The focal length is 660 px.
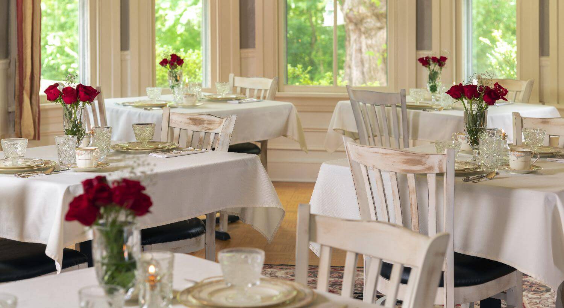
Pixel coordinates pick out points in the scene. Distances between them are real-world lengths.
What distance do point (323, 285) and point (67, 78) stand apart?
6.40ft

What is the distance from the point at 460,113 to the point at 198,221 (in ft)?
5.98

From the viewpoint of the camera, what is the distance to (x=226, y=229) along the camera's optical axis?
416 centimetres

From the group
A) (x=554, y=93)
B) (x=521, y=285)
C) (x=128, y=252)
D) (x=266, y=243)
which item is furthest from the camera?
(x=554, y=93)

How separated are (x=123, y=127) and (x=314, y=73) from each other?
7.74 ft

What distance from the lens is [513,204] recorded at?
79.4 inches

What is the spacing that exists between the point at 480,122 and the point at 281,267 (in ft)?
4.55

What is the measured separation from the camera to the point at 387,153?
6.51 ft

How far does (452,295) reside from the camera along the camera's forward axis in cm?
198

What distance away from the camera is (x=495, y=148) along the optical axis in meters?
2.33

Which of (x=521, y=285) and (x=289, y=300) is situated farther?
(x=521, y=285)

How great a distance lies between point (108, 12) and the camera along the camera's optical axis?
528 centimetres

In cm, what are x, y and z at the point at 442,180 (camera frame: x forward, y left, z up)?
(217, -53, -9)

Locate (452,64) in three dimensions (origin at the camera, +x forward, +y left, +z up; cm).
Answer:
(550, -142, 75)

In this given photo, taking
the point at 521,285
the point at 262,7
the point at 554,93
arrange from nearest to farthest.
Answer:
the point at 521,285 → the point at 554,93 → the point at 262,7

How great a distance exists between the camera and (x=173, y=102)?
428cm

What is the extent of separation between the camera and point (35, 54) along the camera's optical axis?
4.63m

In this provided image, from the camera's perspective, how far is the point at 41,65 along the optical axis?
197 inches

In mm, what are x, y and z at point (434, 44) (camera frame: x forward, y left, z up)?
(5488, -1270, 905)

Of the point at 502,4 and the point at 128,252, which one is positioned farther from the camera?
the point at 502,4

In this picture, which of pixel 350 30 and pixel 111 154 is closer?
pixel 111 154

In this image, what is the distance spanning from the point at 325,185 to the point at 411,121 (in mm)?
1654

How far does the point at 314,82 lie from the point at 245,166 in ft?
11.3
